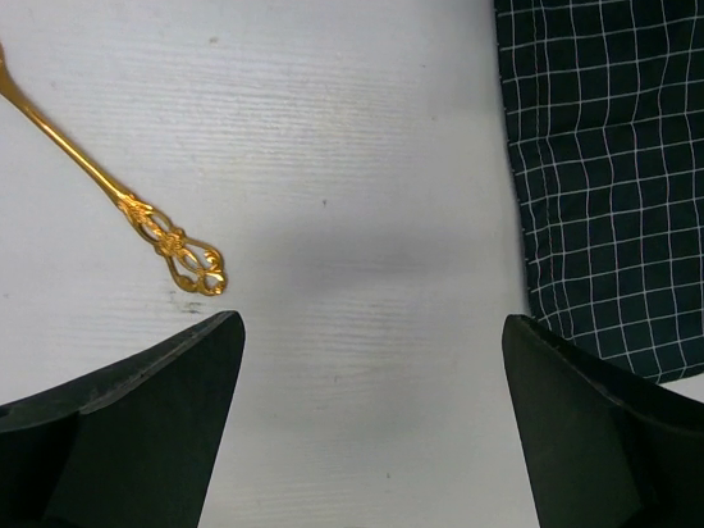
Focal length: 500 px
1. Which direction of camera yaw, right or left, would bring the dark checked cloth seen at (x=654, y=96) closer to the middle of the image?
Right.
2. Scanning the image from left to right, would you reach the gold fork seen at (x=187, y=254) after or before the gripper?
Before.
